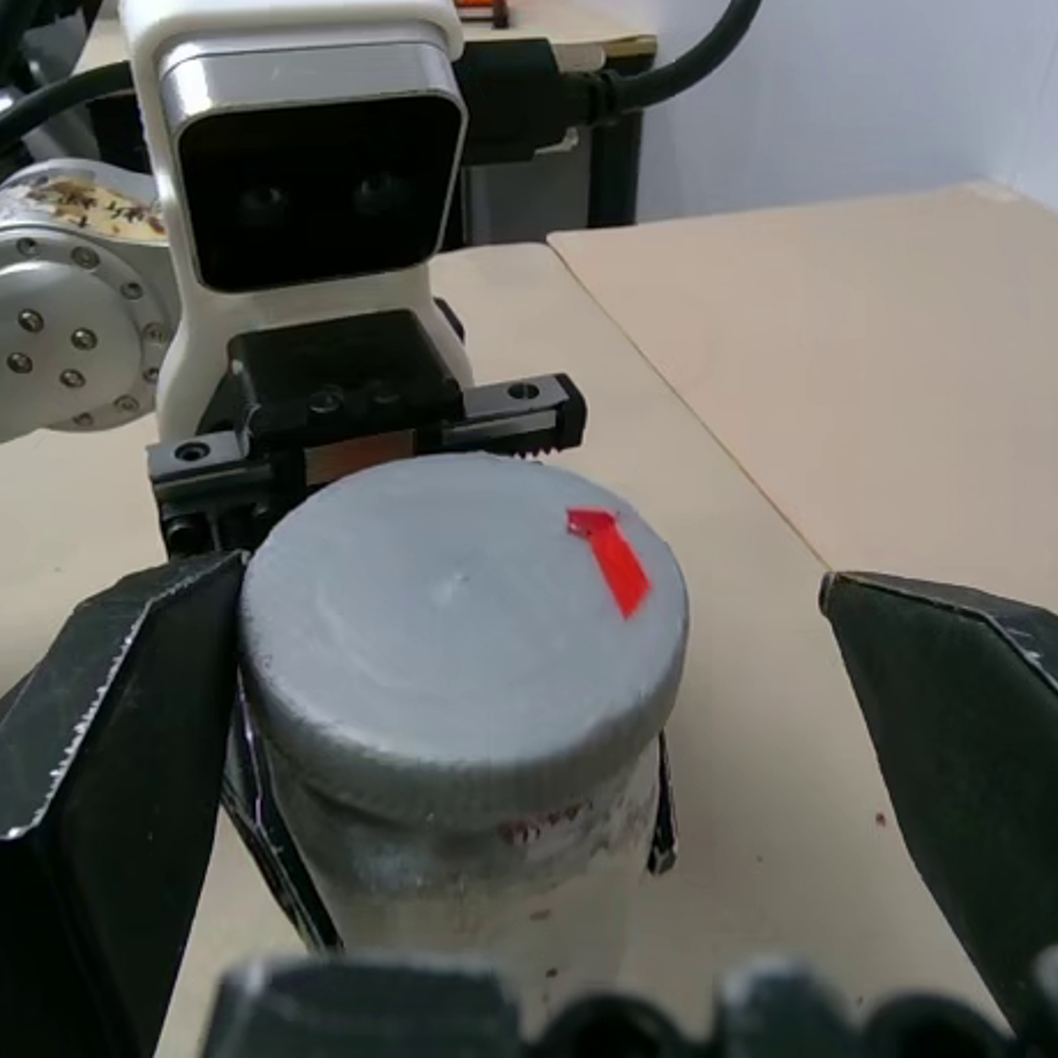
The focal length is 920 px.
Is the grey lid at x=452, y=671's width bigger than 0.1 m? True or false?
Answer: False
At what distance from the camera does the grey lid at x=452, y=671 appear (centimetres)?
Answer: It's roughly 8.7 cm from the lens.
